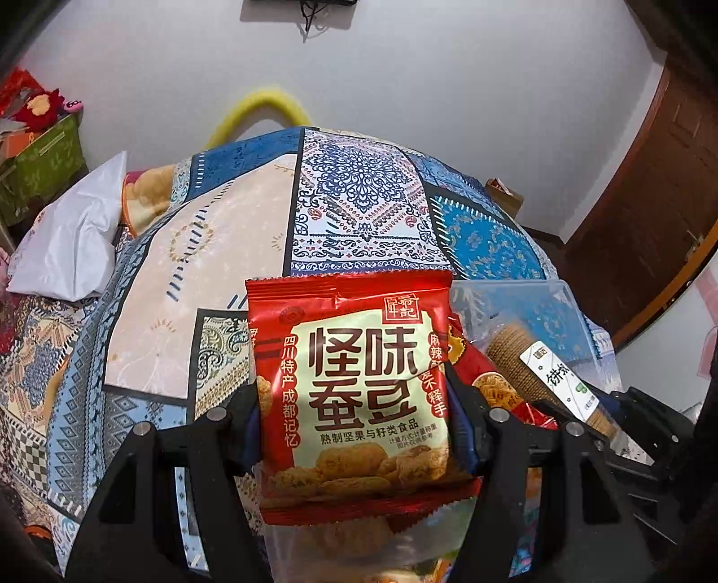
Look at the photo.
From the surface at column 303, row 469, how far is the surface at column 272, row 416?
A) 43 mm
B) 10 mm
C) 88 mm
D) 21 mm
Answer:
D
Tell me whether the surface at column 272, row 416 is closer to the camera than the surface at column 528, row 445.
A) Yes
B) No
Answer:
B
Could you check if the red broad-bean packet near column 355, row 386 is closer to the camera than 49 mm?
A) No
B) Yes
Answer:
A
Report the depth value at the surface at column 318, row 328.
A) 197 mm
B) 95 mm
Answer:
B
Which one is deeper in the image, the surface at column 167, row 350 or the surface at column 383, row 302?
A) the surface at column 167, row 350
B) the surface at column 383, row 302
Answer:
A
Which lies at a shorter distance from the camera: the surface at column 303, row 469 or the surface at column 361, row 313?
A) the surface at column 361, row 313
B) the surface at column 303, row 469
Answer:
B
